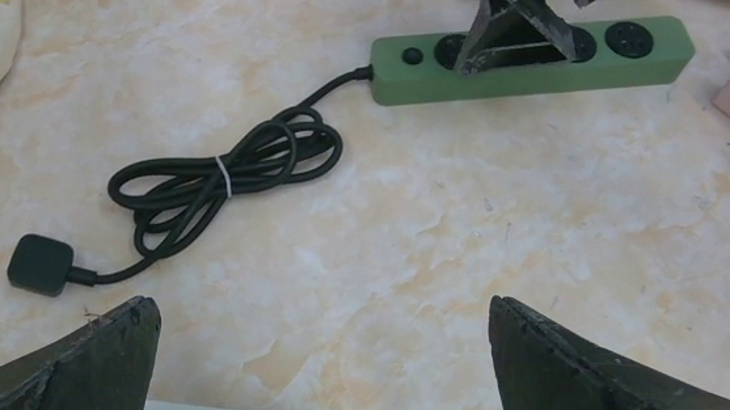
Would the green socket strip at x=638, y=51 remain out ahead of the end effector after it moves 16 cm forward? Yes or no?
yes
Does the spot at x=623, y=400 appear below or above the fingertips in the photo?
below
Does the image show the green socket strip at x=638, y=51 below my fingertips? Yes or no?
no
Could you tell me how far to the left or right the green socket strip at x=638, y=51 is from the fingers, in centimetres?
right 24.1 cm
